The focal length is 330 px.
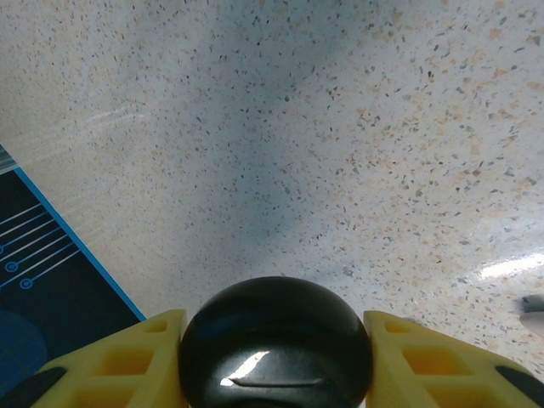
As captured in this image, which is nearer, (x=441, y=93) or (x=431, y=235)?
(x=441, y=93)

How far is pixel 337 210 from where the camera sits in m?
0.21

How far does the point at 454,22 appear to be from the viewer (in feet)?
0.43

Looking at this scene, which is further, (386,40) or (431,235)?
(431,235)

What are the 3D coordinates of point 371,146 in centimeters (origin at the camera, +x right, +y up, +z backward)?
(5.3, 3.2, -17.7)

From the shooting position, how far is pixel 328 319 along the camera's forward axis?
7.5 cm

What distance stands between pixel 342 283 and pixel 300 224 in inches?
2.13

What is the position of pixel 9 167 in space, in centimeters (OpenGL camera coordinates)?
(-48.0, 7.2, -59.9)

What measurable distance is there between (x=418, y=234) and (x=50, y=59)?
1.191ft

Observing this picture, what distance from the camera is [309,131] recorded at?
0.19 meters

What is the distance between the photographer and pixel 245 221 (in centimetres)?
27.4

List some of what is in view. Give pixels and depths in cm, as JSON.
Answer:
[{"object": "black case", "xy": [276, 348], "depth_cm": 7.1}]

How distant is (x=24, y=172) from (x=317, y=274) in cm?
61.1

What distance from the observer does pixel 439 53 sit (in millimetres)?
139

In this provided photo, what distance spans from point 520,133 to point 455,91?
0.03 metres

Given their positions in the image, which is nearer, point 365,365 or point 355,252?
point 365,365

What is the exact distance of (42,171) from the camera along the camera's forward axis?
49.5 cm

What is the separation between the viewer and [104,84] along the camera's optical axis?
0.29 metres
